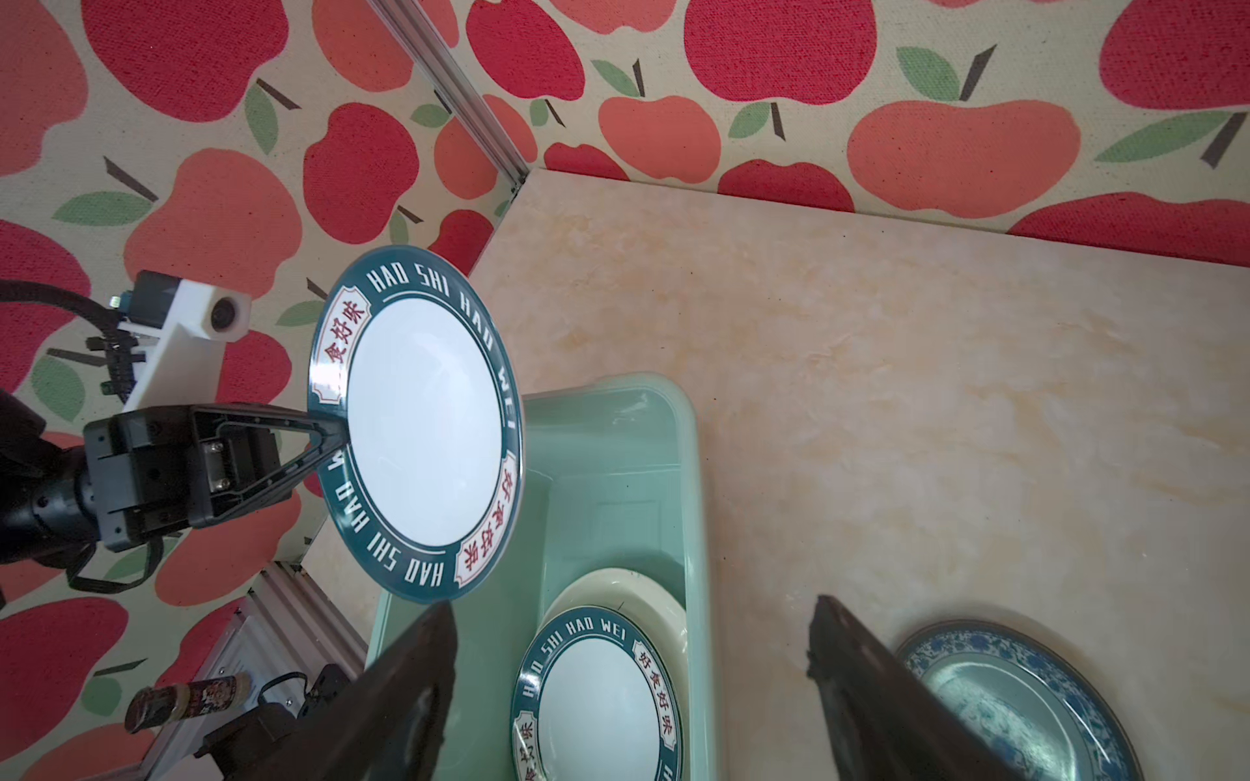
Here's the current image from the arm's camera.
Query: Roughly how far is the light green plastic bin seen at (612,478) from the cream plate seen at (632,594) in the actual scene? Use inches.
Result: 5.0in.
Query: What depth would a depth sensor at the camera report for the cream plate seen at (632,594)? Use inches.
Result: 16.6in.
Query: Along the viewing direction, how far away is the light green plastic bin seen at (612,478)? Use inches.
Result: 20.2in.
